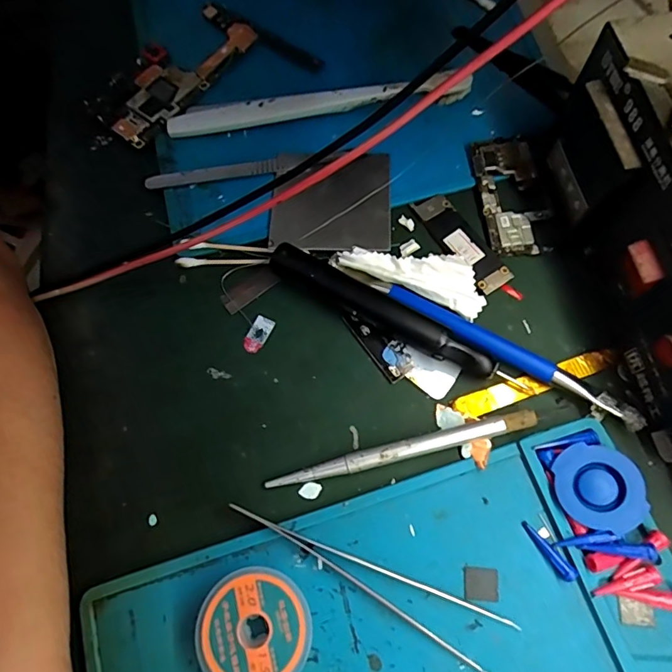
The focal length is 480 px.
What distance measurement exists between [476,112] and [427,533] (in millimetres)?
239

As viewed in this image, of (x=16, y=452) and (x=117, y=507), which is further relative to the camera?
(x=117, y=507)

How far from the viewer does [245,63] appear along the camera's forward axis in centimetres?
31.9

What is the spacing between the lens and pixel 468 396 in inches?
9.24

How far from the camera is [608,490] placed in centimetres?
20.6

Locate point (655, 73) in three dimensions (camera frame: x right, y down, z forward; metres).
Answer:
(0.124, -0.102, 0.186)

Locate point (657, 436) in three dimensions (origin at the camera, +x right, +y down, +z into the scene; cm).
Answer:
(14.6, 4.6, 21.6)

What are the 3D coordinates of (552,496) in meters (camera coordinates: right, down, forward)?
(0.096, 0.071, 0.211)

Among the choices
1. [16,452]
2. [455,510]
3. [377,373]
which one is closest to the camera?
[16,452]

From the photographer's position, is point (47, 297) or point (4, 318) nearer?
point (4, 318)

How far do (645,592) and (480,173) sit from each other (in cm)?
21.7

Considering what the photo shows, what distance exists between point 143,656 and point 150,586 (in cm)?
2.6

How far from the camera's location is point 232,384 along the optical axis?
0.800 feet

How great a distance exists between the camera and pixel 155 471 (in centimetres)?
23.0

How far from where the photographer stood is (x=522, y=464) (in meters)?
0.221

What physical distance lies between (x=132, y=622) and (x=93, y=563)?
0.032m

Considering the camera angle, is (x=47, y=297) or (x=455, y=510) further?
(x=47, y=297)

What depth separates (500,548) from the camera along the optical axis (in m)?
0.211

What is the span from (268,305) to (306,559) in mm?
126

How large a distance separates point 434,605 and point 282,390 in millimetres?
118

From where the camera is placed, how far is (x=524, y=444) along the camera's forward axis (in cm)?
22.1

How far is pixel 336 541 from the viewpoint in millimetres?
213

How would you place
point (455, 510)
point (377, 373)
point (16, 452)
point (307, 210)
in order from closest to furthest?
1. point (16, 452)
2. point (455, 510)
3. point (377, 373)
4. point (307, 210)
